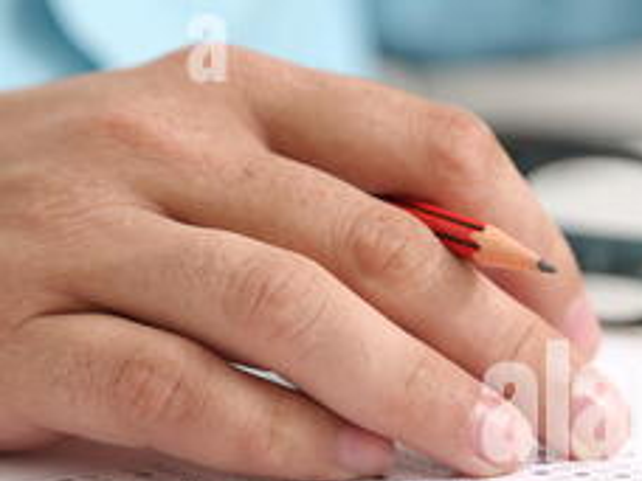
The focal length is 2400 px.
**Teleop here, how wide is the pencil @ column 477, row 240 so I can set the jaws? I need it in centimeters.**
0.7 cm

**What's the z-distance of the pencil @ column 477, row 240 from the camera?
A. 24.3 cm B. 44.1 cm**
B

